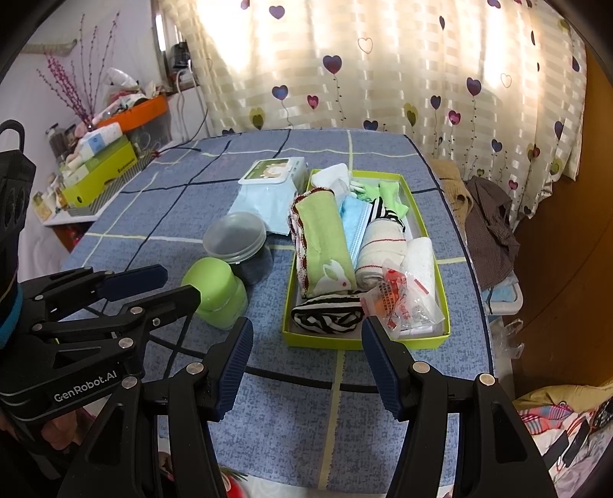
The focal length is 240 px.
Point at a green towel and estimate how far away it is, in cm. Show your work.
Pixel: (324, 268)
Opposite edges: (296, 247), (345, 237)
Size in the image = √((345 - 296)² + (247 - 237)²) = 50 px
Actual size ≈ 4.8 cm
Distance from the camera = focal length · actual size / size in the image = 240 · 4.8 / 50 = 23.0 cm
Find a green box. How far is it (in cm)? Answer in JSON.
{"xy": [124, 151], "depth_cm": 56.2}
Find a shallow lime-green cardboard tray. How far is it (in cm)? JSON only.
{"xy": [292, 338], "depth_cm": 19.9}
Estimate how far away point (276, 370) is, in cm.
19.8
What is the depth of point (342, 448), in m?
0.147
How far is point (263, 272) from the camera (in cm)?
26.5
